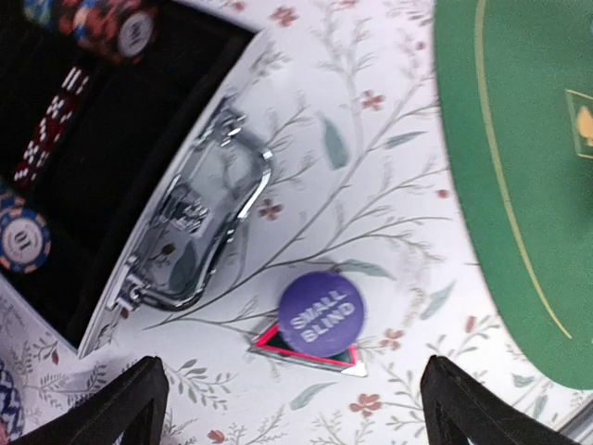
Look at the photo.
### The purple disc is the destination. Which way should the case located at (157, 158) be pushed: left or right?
right

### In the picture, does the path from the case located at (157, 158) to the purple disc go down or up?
down

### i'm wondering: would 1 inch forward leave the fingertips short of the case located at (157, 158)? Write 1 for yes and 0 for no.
1

